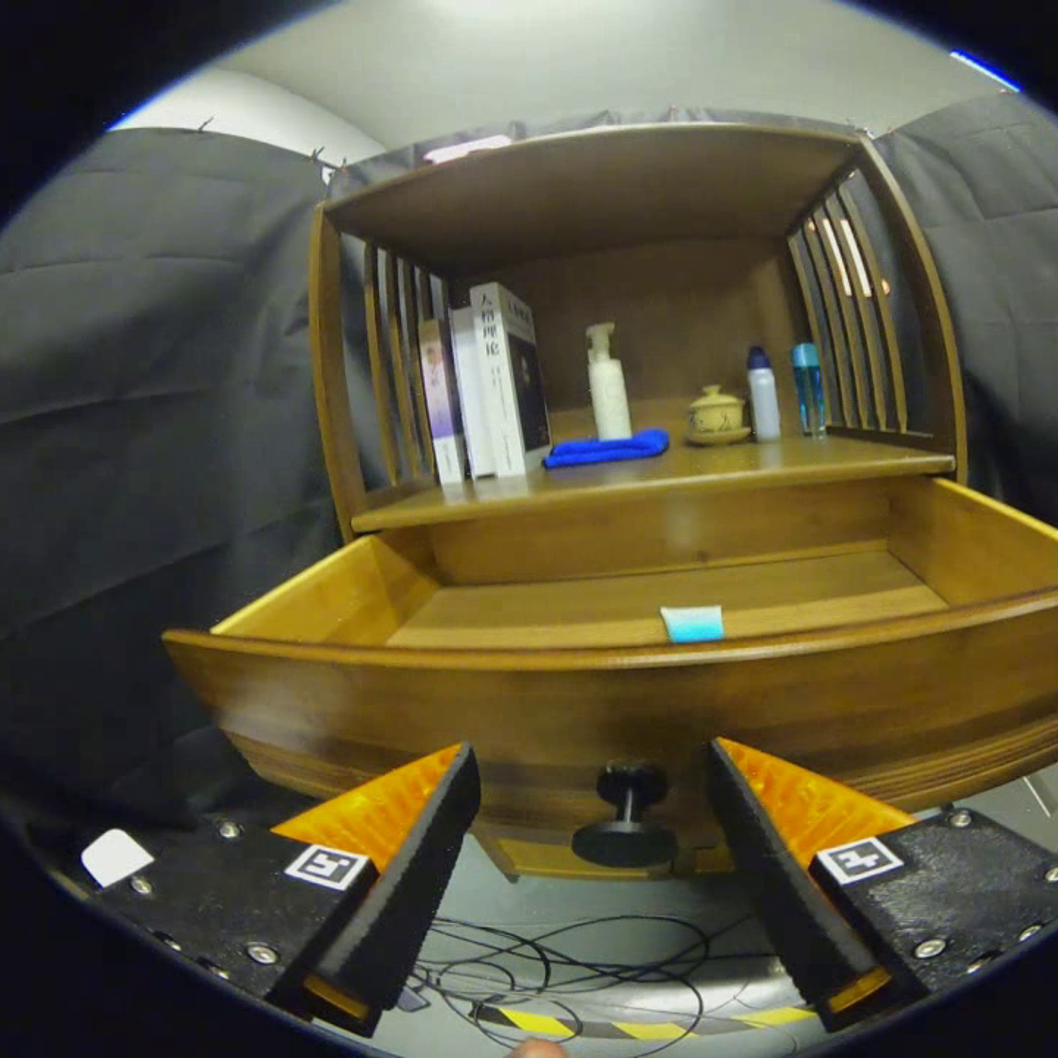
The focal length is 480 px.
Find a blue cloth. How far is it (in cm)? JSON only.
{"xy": [648, 443], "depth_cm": 54.0}
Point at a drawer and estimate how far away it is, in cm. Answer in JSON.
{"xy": [916, 666], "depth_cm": 12.0}
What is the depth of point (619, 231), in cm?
52.4
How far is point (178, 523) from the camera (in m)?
0.728
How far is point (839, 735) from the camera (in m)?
0.136
